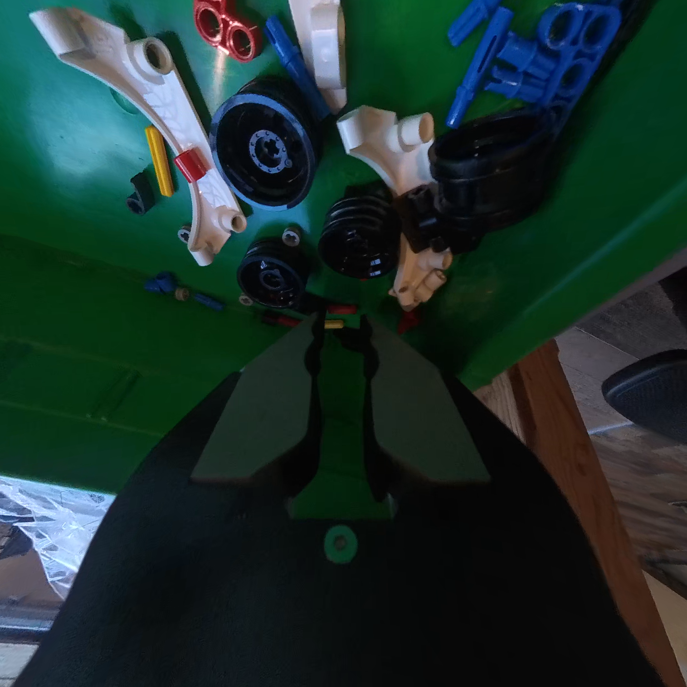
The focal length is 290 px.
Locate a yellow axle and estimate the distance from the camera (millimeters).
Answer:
[159, 160], 104 millimeters

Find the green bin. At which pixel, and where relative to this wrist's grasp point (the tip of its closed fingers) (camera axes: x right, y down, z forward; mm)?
(67,93), offset (-91, -68, -57)

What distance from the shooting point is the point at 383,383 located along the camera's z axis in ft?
0.30

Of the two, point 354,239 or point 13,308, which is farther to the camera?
point 13,308

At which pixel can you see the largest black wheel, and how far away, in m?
[264, 149], 0.092 m

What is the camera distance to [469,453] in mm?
69

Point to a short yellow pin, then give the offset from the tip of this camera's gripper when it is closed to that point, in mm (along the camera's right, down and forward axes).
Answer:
(333,324), offset (-5, 4, 11)

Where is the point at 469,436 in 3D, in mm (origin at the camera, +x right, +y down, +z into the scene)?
(32, 24, 73)

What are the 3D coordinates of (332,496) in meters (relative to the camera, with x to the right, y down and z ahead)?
(-0.005, 0.071, 0.134)

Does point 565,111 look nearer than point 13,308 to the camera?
Yes

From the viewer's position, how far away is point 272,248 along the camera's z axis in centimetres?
12.4

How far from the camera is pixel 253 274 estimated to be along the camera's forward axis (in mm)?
134

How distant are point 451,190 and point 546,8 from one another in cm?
4.3

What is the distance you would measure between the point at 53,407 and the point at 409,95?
0.588 ft

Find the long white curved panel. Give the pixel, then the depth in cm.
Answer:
[163, 118], 9.4 cm

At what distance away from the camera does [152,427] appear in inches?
5.12

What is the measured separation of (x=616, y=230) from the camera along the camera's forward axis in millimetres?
65

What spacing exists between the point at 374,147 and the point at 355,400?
118mm

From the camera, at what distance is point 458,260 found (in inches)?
4.93

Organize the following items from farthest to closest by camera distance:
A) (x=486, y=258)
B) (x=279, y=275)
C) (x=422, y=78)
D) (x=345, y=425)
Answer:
(x=345, y=425) → (x=279, y=275) → (x=486, y=258) → (x=422, y=78)

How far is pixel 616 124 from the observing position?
6.8cm

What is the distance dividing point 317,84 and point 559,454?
26.41 inches
